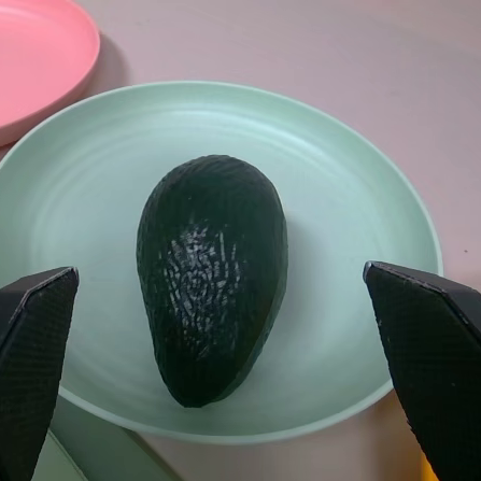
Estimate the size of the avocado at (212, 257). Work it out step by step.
True span ≈ 9.1 cm
Endpoints: (212, 155), (212, 402)
Apparent span = 402 - 155 = 247 px
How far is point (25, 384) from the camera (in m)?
0.070
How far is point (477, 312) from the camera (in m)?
0.070
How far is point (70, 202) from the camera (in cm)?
20.7
